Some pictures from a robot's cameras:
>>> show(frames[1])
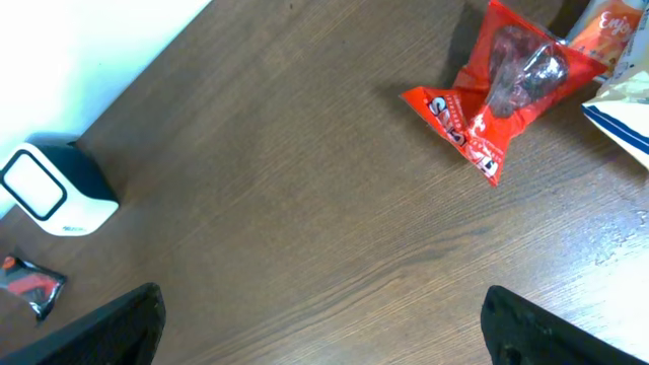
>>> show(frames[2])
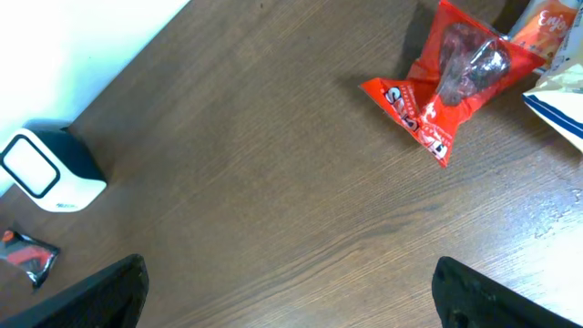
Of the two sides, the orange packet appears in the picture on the right.
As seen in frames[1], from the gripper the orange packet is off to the right.
